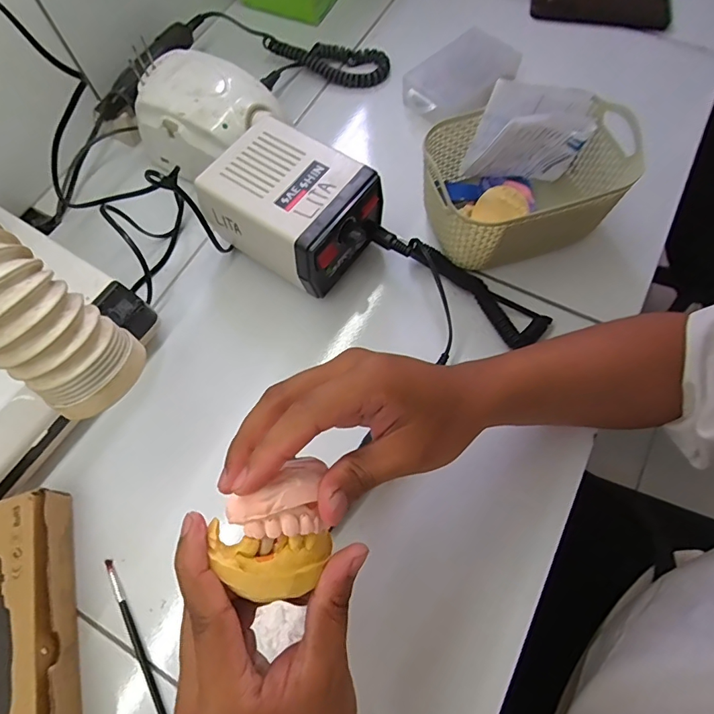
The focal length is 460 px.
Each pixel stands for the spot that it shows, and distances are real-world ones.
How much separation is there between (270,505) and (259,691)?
7.7 centimetres

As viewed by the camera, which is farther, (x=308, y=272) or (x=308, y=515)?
(x=308, y=272)

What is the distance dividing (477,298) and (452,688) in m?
0.306

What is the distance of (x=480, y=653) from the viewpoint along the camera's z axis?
0.339 meters

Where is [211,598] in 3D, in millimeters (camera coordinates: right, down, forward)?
(-63, 105, 199)

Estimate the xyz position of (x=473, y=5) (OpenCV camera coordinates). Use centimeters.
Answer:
(17.2, -52.0, 67.8)

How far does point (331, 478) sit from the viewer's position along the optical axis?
221mm

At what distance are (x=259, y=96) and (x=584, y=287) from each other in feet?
1.206

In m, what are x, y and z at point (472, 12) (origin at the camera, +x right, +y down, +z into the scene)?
(0.170, -0.507, 0.677)

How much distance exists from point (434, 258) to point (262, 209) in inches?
6.29

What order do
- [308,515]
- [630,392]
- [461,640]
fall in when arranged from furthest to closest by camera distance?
[461,640] → [630,392] → [308,515]

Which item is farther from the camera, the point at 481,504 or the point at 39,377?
the point at 481,504

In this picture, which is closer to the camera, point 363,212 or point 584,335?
point 584,335

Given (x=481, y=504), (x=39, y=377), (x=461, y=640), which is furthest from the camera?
(x=481, y=504)

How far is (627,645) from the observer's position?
0.355 meters

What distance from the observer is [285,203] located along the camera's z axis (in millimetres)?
365

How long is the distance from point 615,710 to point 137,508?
1.281 ft

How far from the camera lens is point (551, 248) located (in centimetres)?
42.6

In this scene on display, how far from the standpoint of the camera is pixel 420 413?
0.232m

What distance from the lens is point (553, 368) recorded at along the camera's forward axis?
29.0 centimetres

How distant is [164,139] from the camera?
0.449 metres

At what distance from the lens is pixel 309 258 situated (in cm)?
35.7

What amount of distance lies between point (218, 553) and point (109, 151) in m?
0.493
